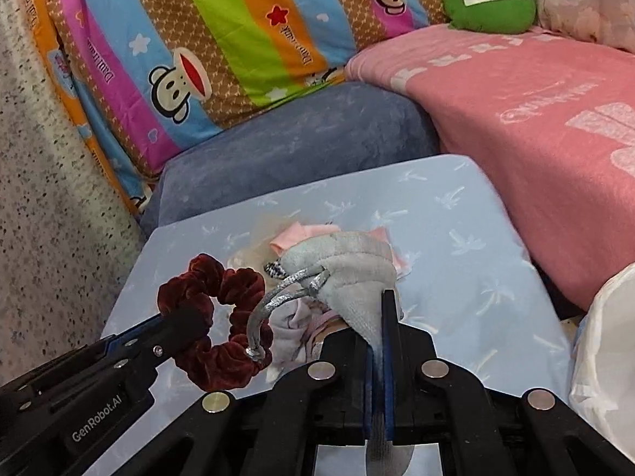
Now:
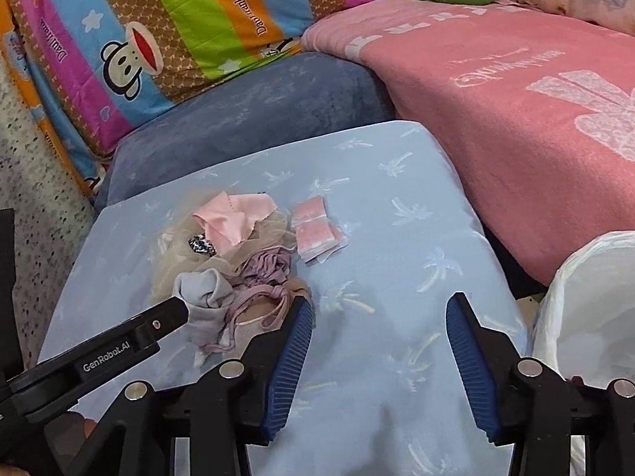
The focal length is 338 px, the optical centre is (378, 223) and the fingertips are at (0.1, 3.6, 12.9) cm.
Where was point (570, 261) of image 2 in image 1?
[607, 287]
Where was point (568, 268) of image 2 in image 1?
[605, 293]
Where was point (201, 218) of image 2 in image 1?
[279, 246]
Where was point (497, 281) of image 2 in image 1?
[544, 305]
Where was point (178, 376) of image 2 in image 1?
[254, 388]
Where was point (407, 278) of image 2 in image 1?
[466, 303]
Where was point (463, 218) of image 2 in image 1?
[513, 248]
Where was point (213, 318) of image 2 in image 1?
[292, 338]
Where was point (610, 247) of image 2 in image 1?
out of view
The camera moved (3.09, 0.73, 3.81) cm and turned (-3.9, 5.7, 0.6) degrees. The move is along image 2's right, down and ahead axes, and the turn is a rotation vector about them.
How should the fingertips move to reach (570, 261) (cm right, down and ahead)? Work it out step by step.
Same point in image 1: (607, 287)
Lens distortion: too large to triangulate
Depth ~ 26.5 cm
Right of the camera ~ 17.1 cm
Down from the camera ~ 3.4 cm
From the fingertips = (right, down, depth) - fingertips = (17.1, 3.4, 26.5) - (0.1, 3.6, 12.9) = (17.0, -0.2, 13.6) cm
Would the fingertips close on that exact spot? no
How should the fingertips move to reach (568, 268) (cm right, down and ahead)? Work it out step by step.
Same point in image 1: (605, 293)
Lens distortion: too large to triangulate
Depth ~ 26.0 cm
Right of the camera ~ 16.6 cm
Down from the camera ~ 3.9 cm
From the fingertips = (right, down, depth) - fingertips = (16.6, 3.9, 26.0) - (0.1, 3.6, 12.9) = (16.5, 0.3, 13.1) cm
Would the fingertips close on that exact spot? no
